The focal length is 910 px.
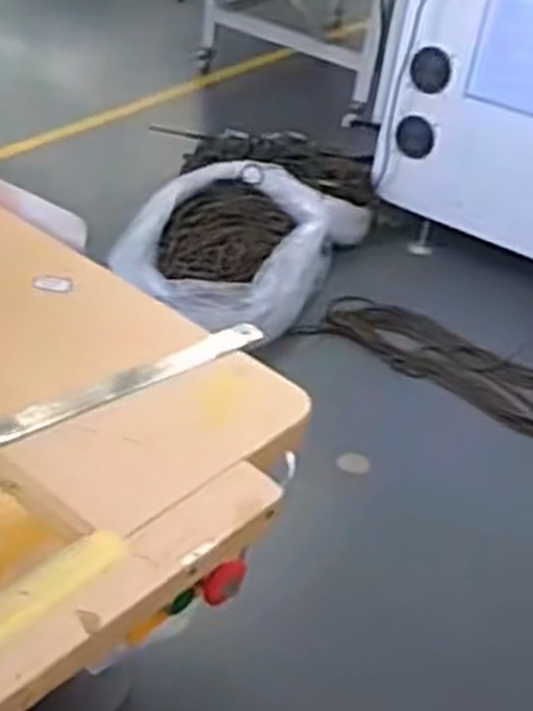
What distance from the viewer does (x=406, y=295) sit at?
238.8 centimetres

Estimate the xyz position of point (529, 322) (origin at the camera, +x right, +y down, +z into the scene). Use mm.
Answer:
(633, -74, 2330)

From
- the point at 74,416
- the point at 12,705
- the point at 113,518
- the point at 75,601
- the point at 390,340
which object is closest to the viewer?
the point at 12,705

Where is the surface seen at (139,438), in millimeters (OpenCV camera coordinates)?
(-96, 63, 681)

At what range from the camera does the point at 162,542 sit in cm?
59.9

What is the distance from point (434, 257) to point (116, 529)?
6.762 ft

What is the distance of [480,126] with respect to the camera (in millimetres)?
2400

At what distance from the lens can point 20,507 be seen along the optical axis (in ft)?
2.001

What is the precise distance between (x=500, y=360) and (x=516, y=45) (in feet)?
2.402

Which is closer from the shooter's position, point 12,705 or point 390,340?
point 12,705

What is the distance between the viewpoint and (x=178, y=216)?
2338mm

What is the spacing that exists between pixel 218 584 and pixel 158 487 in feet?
0.271

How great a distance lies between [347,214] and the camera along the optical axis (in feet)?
8.072

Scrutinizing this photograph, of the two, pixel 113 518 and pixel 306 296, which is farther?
pixel 306 296

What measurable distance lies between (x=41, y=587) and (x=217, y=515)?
136mm

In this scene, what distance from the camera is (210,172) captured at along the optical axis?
2406 millimetres

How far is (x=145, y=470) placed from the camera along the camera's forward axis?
0.655m

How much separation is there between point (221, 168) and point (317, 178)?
28.2cm

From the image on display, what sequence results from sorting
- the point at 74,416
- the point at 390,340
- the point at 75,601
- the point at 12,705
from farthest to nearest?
the point at 390,340 → the point at 74,416 → the point at 75,601 → the point at 12,705

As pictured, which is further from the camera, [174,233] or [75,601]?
[174,233]

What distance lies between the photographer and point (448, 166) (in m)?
2.490

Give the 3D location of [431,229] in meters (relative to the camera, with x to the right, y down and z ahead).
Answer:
(0.436, -0.336, 2.567)

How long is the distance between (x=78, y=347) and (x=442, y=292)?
1.738 meters
